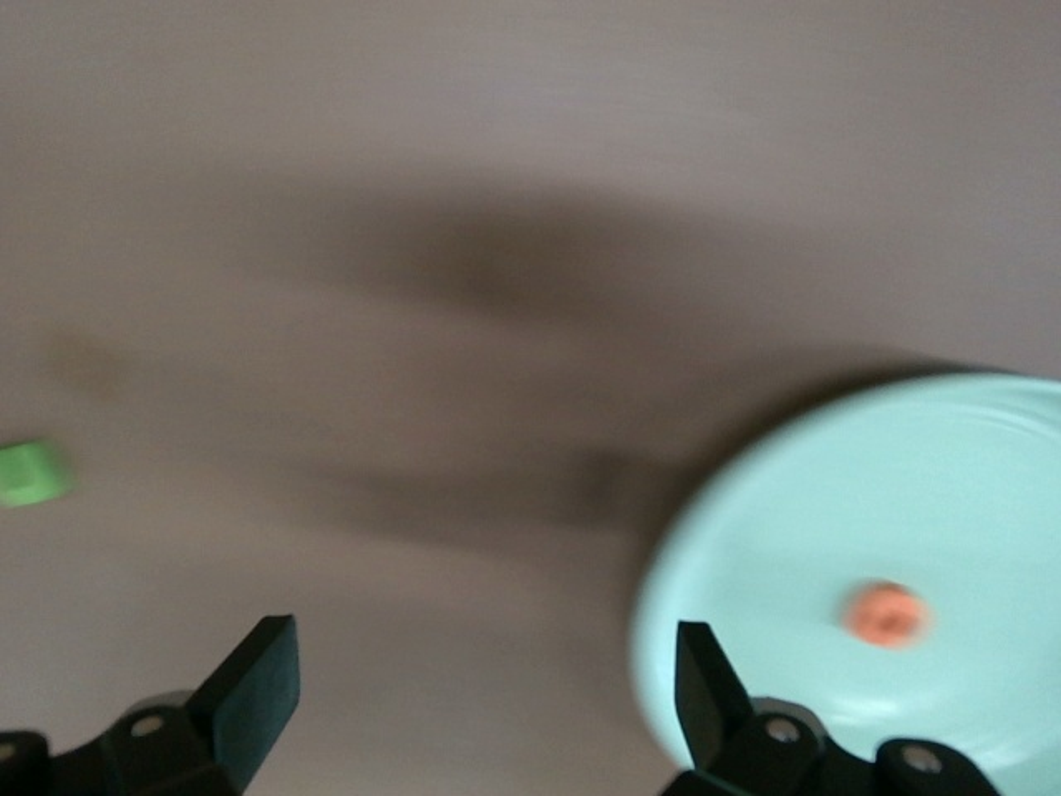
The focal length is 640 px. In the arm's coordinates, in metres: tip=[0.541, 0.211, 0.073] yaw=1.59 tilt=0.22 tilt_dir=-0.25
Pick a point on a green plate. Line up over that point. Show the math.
Green plate: pixel (927, 499)
Going straight down, the gripper lands at: (515, 493)
Gap right in the picture ≈ 0.145 m
Gap up in the picture ≈ 0.003 m
Picture right, in the arm's axes = (cos(yaw), sin(yaw)) = (cos(1.59), sin(1.59)) = (-0.019, 1.000)
Picture up, in the arm's axes = (-sin(yaw), cos(yaw)) = (-1.000, -0.019)
Move = gap right × picture right + gap up × picture up = 0.145 × (-0.019, 1.000) + 0.003 × (-1.000, -0.019) = (-0.006, 0.145) m
Target = tip + move = (0.541, 0.211) + (-0.006, 0.145) = (0.535, 0.356) m
Distance to move = √((-0.006)² + 0.145²) = 0.145 m
Already lined up (within 0.02 m)? 0.145 ≥ 0.02, so no
